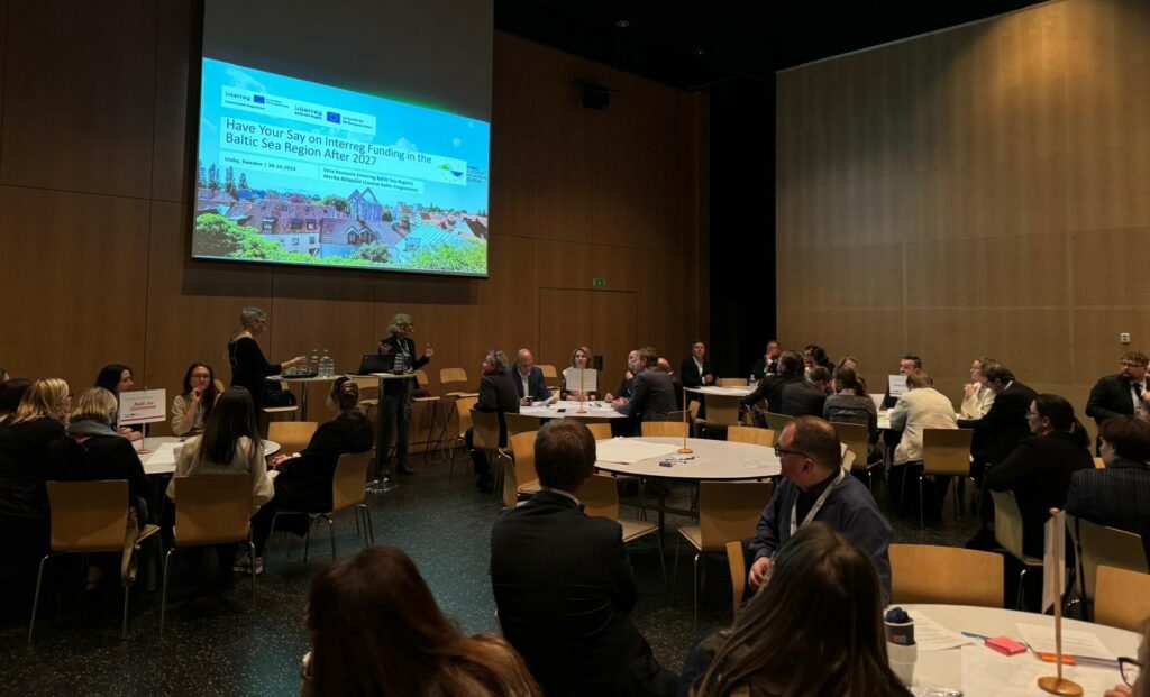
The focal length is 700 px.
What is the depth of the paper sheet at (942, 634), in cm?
211.8
